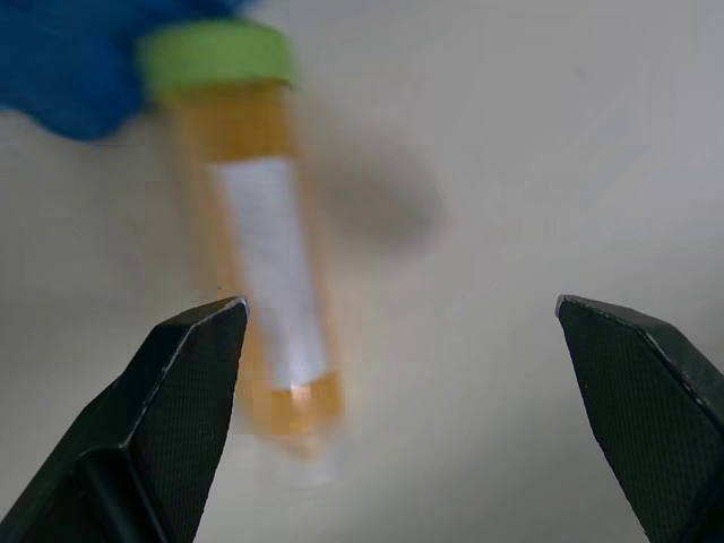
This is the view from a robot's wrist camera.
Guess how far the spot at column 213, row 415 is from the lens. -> about 0.079 metres
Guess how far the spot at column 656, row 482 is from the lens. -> about 0.068 metres
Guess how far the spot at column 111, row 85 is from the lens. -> about 0.110 metres
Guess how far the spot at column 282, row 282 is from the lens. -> about 0.114 metres
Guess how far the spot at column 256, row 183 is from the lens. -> about 0.107 metres
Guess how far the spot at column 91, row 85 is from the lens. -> about 0.109 metres
